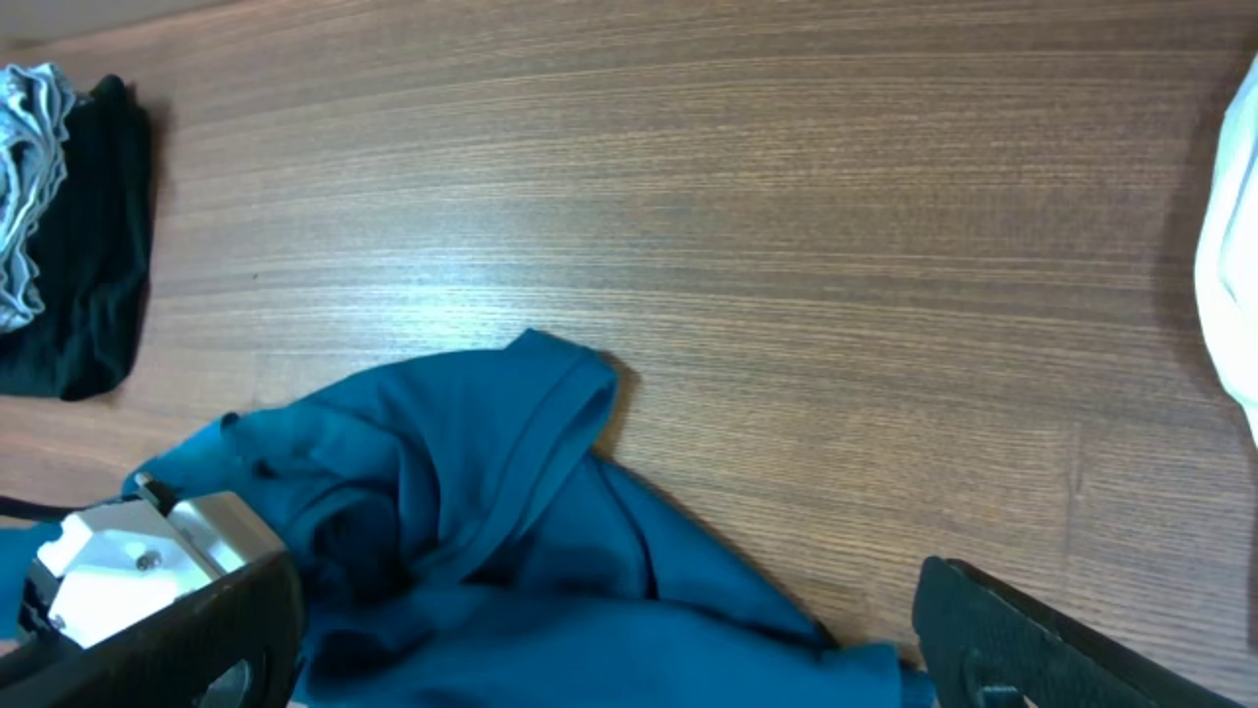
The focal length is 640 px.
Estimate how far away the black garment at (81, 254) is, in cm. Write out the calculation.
True size ≈ 25.8 cm
Edges: (60, 397), (107, 78)
Apparent size = √((107 − 60)² + (397 − 78)²) = 322 px
Depth = focal length × true size / apparent size = 640 × 25.8 / 322 = 51.3 cm
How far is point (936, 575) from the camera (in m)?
0.091
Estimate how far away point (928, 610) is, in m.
0.092
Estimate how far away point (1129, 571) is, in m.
0.256
